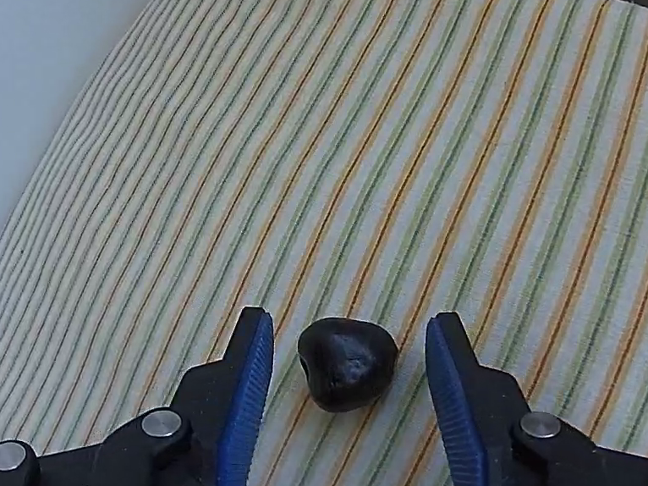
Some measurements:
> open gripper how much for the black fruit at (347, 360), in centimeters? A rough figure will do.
Around 2 centimeters.
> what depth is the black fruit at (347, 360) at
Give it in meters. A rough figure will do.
Around 0.12 meters.
